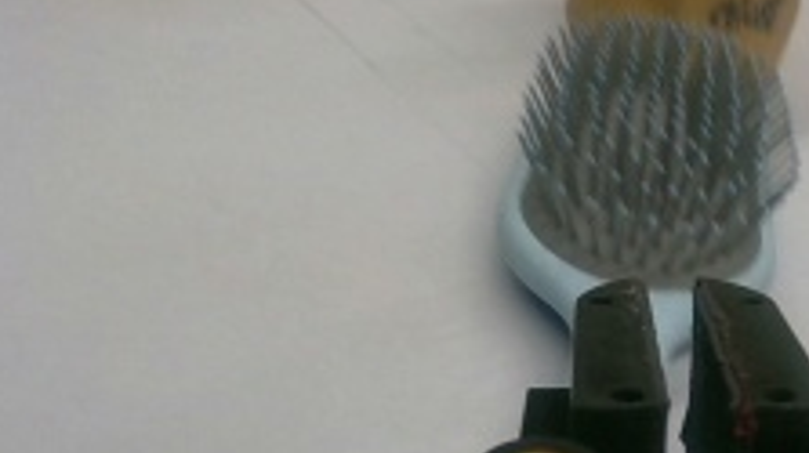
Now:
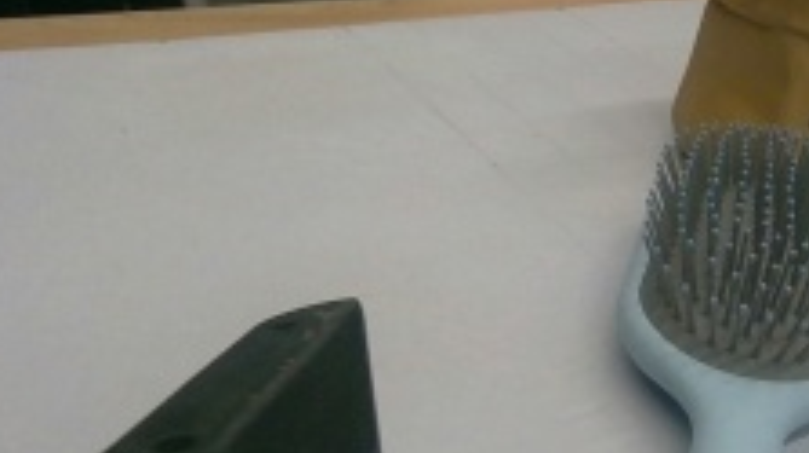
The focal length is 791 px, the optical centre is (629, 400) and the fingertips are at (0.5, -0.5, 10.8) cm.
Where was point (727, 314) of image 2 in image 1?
[610, 219]
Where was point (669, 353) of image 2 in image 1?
[550, 263]
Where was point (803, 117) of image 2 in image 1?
[701, 11]
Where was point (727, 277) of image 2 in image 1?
[609, 180]
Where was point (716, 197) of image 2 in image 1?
[602, 96]
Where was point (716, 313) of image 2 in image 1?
[599, 219]
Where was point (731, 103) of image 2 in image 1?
out of view
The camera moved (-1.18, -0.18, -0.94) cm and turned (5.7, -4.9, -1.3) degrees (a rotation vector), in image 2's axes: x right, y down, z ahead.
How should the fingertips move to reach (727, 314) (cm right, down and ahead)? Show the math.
Same point in image 1: (610, 219)
Lens distortion: small
Without the rotation = (610, 219) rotated by (-5.7, 4.9, 1.3) degrees = (681, 300)
Shift in x = 681 - 727 = -46 px
Pixels from centre = 681 - 629 = 52 px
Depth = (focal length · move right - pixels from centre · move ahead) / shift = (791 · (-1.18) - 52 · (-0.94)) / (-46) = (-933.38 - (-48.88)) / (-46) = -884.5 / (-46) = 19.2 cm
Right of the camera = (x - centre x) · depth / focal length = (727 - 629) · 19.2 / 791 = 2.4 cm
Down from the camera = (y - centre y) · depth / focal length = (314 - 400) · 19.2 / 791 = -2.1 cm
From the fingertips = (right, down, depth) - fingertips = (2.4, -2.1, 19.2) - (0.5, -0.5, 10.8) = (1.9, -1.6, 8.4) cm
Between the fingers? no
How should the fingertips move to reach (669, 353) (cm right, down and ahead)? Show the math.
Same point in image 1: (550, 263)
Lens distortion: small
Without the rotation = (550, 263) rotated by (-5.7, 4.9, 1.3) degrees = (621, 342)
Shift in x = 621 - 669 = -48 px
Pixels from centre = 621 - 629 = -8 px
Depth = (focal length · move right - pixels from centre · move ahead) / shift = (791 · (-1.18) - (-8) · (-0.94)) / (-48) = (-933.38 - 7.52) / (-48) = -940.9 / (-48) = 19.6 cm
Right of the camera = (x - centre x) · depth / focal length = (669 - 629) · 19.6 / 791 = 1.0 cm
Down from the camera = (y - centre y) · depth / focal length = (353 - 400) · 19.6 / 791 = -1.2 cm
From the fingertips = (right, down, depth) - fingertips = (1.0, -1.2, 19.6) - (0.5, -0.5, 10.8) = (0.5, -0.7, 8.8) cm
Between the fingers? no
